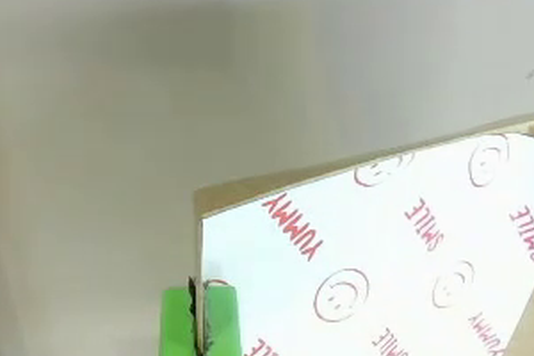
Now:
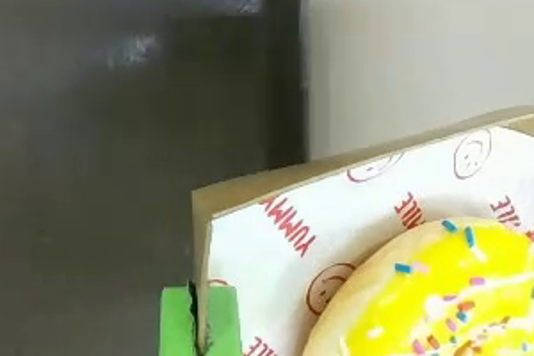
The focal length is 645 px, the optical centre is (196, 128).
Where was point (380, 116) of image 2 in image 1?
[50, 263]
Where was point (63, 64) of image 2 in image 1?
out of view
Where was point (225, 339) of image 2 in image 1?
on the gripper
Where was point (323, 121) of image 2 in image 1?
out of view
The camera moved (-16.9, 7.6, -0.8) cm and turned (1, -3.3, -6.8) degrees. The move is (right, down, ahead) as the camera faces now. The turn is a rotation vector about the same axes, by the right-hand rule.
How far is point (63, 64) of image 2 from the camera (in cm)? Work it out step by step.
Match in image 1: out of view, so can't triangulate
Estimated depth ≈ 33.7 cm
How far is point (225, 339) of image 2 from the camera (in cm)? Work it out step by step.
Match in image 1: it moves with the camera, so can't triangulate
Estimated depth ≈ 12.0 cm
